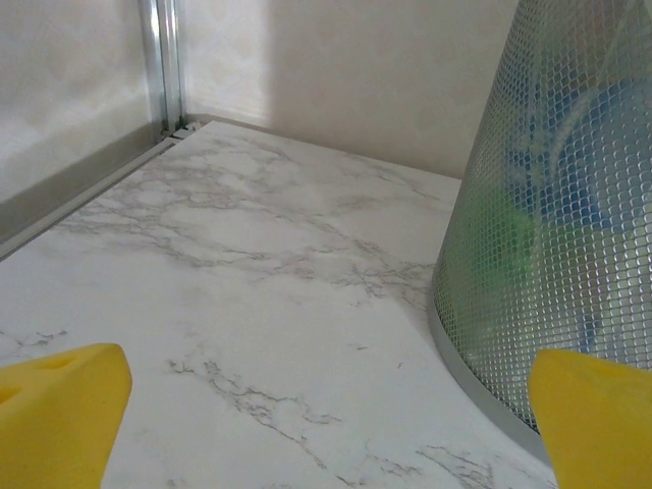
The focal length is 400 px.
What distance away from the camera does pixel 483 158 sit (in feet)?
0.695

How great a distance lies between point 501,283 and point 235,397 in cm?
14.8

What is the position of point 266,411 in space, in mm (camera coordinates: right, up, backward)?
(-30, -86, -204)

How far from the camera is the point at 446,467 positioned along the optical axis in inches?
7.64

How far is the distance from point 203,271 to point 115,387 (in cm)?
19.3

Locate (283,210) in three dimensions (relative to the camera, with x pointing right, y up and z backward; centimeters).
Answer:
(-3.6, 2.9, -35.7)

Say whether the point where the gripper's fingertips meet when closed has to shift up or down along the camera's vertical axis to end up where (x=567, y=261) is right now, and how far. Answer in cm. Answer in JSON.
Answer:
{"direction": "up", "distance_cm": 2.2}

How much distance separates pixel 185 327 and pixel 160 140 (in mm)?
347

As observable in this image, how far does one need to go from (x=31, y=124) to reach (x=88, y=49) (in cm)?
9.4

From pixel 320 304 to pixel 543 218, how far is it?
0.148 metres

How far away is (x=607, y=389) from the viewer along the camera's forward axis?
2.78 inches

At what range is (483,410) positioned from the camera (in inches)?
8.58

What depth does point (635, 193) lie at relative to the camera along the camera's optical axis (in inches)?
5.54

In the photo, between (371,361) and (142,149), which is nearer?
(371,361)

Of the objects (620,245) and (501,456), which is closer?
(620,245)

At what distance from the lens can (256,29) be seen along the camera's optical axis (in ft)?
1.436

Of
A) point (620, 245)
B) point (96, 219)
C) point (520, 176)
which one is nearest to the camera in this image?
point (620, 245)

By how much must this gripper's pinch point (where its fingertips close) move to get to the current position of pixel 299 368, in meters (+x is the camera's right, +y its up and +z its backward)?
(-0.016, -0.042, -0.132)

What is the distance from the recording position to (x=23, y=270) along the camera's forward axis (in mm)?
257

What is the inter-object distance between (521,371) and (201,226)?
245 millimetres

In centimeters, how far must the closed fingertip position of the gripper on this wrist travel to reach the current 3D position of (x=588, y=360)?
5.6

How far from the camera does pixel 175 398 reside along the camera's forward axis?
0.202 metres

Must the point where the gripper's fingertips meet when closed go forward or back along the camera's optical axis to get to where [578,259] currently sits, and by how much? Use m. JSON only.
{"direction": "forward", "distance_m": 0.066}

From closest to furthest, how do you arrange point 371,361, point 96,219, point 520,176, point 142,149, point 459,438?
point 520,176 → point 459,438 → point 371,361 → point 96,219 → point 142,149

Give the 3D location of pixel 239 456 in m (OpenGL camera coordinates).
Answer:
(-0.040, -0.100, -0.185)

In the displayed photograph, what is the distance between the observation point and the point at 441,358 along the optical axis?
0.814 feet

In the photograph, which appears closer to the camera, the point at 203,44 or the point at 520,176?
the point at 520,176
